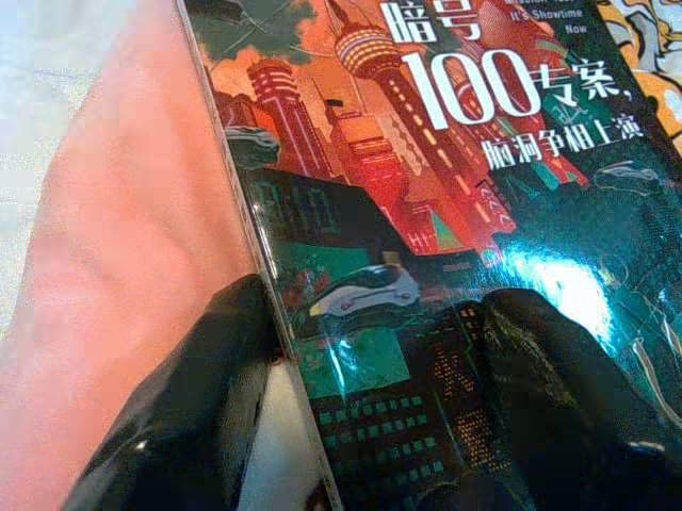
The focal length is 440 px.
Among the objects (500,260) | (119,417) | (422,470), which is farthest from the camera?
(500,260)

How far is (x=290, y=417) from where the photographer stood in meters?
0.096

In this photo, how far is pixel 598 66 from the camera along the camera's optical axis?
0.456 feet

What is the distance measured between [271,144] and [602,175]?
0.096m

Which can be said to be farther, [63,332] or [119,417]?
[63,332]

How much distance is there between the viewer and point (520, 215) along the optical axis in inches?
4.46

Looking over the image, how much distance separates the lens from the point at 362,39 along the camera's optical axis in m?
0.116

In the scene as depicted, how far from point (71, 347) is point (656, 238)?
0.155 meters

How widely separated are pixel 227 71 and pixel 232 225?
3.8 cm

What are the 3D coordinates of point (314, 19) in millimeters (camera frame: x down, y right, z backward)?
(-63, -8, -114)

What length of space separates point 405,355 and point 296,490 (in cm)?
3.8

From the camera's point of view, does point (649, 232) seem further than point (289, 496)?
Yes

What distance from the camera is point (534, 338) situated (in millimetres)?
76

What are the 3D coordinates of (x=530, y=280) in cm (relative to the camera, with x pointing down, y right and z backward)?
(0.6, 4.6, -10.8)

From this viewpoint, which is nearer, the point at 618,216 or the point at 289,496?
the point at 289,496

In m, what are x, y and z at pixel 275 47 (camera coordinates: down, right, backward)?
(-0.052, -0.017, -0.107)

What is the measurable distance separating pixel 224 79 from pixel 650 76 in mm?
139

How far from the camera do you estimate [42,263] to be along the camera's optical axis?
0.347ft

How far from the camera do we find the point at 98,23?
0.301 m

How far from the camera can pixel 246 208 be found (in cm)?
9.2

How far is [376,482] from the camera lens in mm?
81

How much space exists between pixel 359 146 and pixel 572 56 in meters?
0.084

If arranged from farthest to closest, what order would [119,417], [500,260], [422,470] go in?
[500,260]
[422,470]
[119,417]
